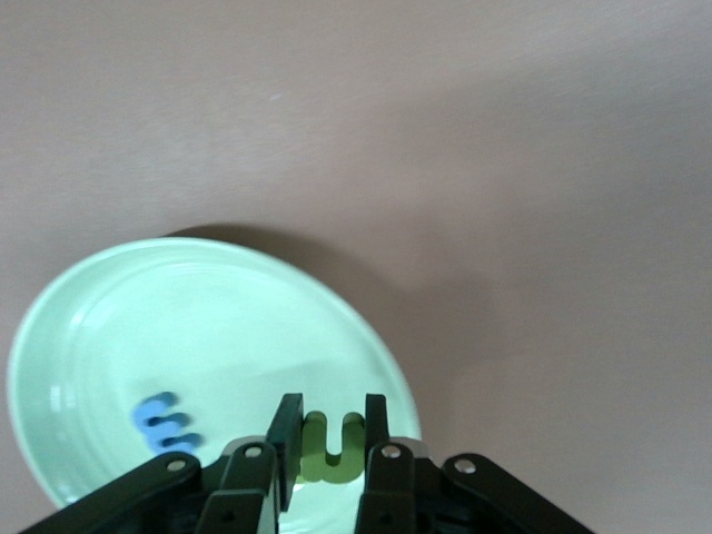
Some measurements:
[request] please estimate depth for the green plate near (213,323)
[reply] 8.3 inches
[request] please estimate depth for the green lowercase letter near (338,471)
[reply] 5.9 inches
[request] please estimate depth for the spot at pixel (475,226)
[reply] 7.6 inches
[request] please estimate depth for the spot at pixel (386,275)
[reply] 7.9 inches
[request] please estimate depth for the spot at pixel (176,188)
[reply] 7.8 inches
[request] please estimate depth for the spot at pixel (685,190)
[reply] 7.1 inches
